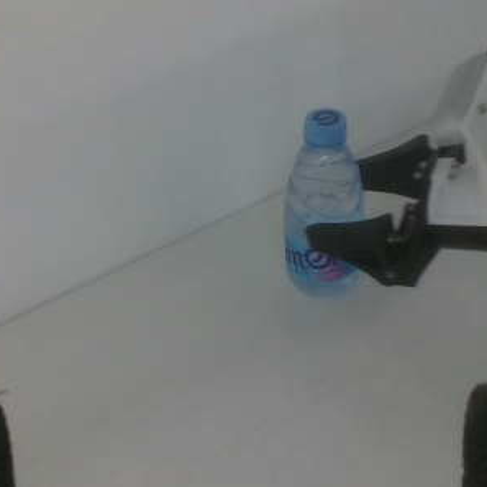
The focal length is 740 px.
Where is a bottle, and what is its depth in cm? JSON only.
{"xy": [322, 212], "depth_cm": 57.3}
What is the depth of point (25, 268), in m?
0.633
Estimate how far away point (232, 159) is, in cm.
69.3
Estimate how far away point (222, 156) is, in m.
0.685
